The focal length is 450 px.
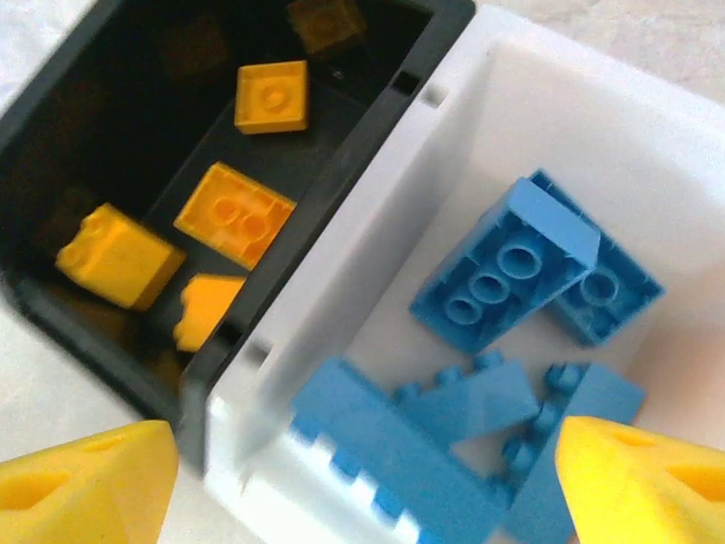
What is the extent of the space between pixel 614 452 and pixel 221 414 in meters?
0.094

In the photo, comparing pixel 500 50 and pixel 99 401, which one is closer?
pixel 500 50

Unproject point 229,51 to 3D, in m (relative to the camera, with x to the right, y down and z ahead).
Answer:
(-0.062, -0.103, 0.210)

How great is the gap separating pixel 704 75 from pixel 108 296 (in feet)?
0.926

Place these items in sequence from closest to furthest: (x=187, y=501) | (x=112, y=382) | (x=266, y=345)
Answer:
(x=266, y=345), (x=112, y=382), (x=187, y=501)

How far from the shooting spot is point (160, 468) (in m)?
0.086

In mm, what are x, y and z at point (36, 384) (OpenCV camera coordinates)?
(-158, 54, 215)

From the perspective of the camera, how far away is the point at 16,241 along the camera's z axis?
17.1 centimetres

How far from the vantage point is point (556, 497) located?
0.144 meters

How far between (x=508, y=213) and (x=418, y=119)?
4.1 cm

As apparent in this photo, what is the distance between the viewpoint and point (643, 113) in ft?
0.422

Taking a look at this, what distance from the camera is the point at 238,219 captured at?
193mm

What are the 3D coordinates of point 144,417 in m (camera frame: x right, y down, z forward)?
(-0.082, 0.055, 0.168)

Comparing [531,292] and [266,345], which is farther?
[531,292]

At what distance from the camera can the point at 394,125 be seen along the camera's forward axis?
13.3 centimetres

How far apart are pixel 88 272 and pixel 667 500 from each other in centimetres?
20.4

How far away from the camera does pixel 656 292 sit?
0.160 metres

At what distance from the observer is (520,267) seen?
0.478ft

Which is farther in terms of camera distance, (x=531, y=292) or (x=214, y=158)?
(x=214, y=158)

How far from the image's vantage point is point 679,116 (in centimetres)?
12.4

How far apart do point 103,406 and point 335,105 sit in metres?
0.180

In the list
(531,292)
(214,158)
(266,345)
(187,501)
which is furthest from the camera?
(214,158)

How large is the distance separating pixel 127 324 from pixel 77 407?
0.056 meters
